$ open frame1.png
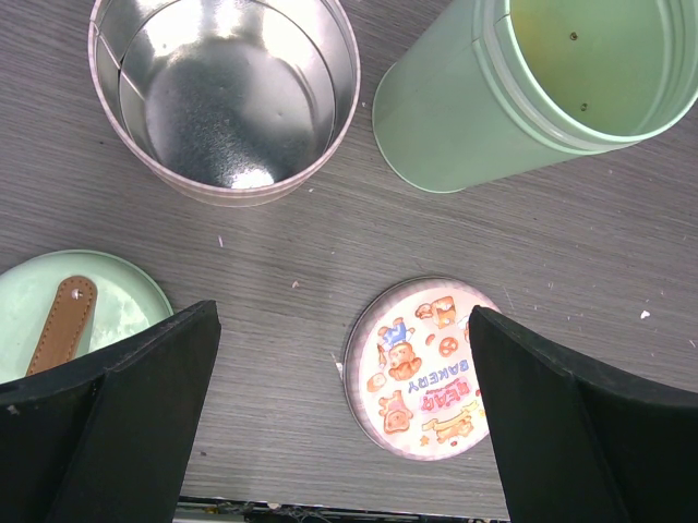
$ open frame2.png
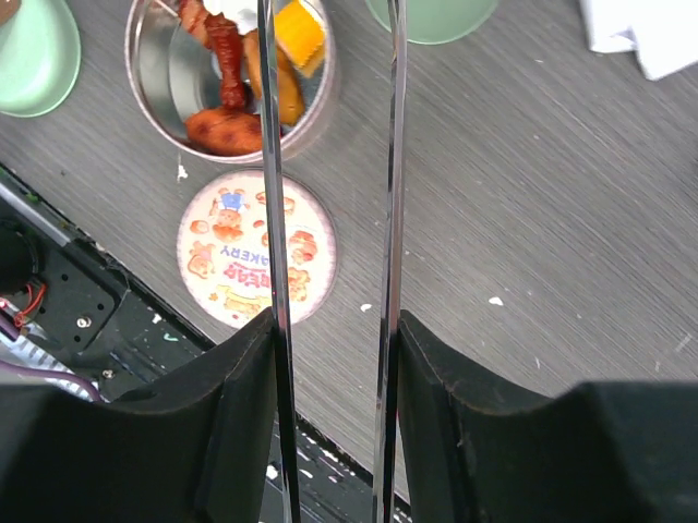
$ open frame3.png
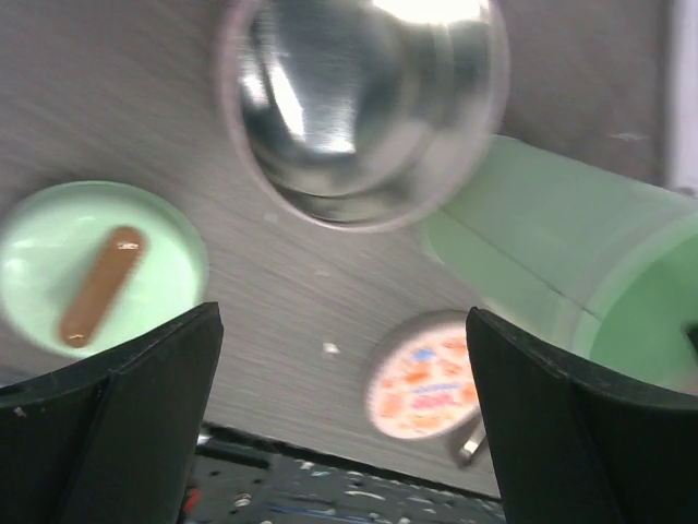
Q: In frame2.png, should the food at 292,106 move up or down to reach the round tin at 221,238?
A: Down.
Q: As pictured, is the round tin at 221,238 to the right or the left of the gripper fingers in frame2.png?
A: Left.
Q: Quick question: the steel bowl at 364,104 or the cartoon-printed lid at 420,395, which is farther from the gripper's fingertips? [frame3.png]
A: The cartoon-printed lid.
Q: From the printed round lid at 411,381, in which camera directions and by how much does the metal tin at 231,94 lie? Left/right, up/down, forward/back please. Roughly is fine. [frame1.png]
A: Left by 120 mm, up by 192 mm, back by 25 mm.
